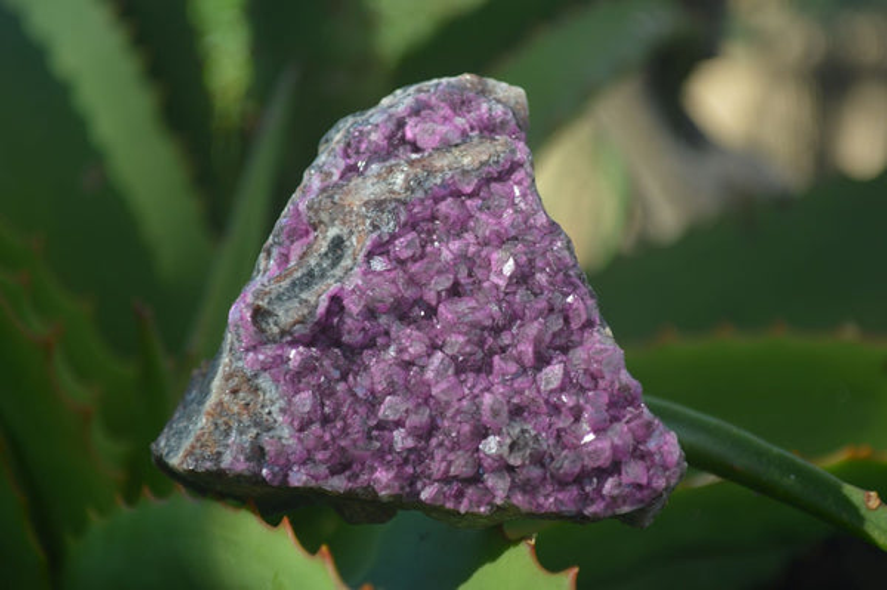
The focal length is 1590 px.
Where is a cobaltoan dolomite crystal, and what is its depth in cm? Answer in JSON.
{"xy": [423, 337], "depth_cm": 17.9}
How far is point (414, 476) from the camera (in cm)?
17.9
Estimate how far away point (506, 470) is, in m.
0.18
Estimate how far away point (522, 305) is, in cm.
18.1
